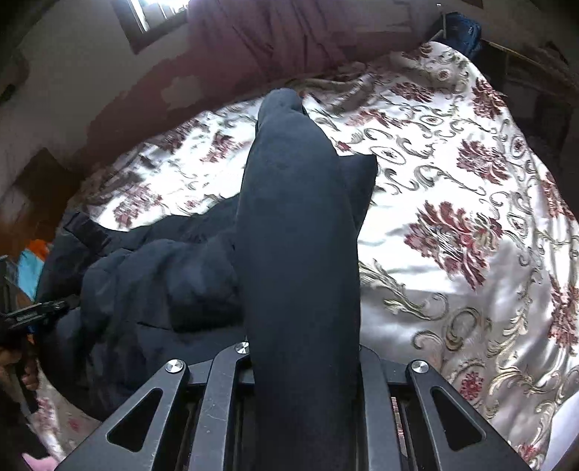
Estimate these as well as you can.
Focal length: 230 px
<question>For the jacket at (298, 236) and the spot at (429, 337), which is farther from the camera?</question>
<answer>the spot at (429, 337)</answer>
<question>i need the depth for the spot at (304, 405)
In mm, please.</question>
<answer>62 mm</answer>
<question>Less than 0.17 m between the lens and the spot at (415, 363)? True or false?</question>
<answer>true</answer>
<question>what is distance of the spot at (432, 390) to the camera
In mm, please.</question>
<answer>52 mm</answer>
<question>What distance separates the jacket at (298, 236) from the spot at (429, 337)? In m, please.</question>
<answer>0.184 m</answer>
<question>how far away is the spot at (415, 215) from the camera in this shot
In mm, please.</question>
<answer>274 mm</answer>
